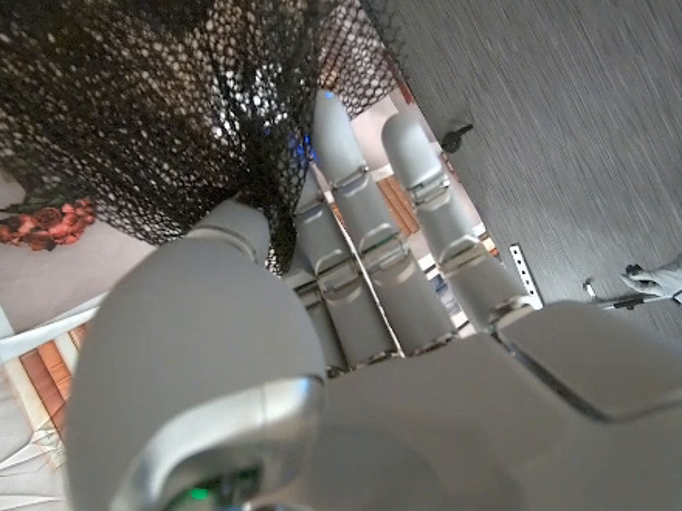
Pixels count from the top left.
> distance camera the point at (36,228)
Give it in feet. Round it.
Estimated at 1 ft.
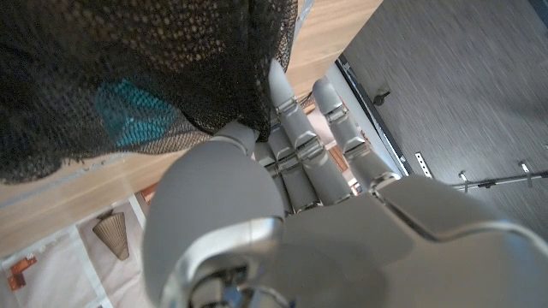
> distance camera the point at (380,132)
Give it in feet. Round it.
Estimated at 6 ft.
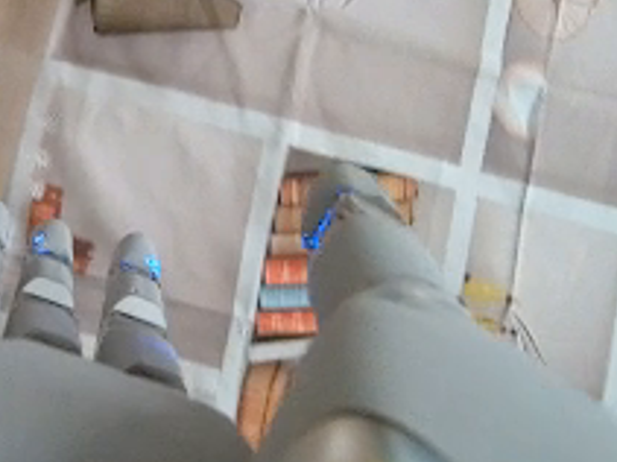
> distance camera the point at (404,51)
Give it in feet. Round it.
Estimated at 2 ft.
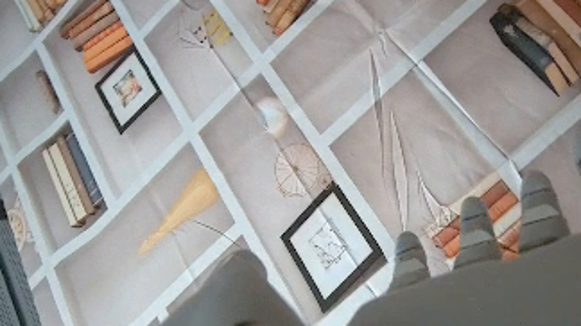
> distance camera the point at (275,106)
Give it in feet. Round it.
Estimated at 2 ft.
